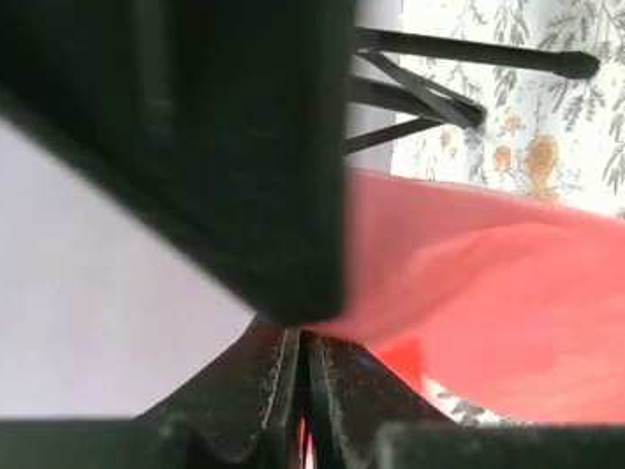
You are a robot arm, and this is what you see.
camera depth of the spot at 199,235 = 3in
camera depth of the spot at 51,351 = 21in
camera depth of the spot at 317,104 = 3in
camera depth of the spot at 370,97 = 19in
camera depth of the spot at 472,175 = 21in
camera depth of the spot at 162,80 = 3in
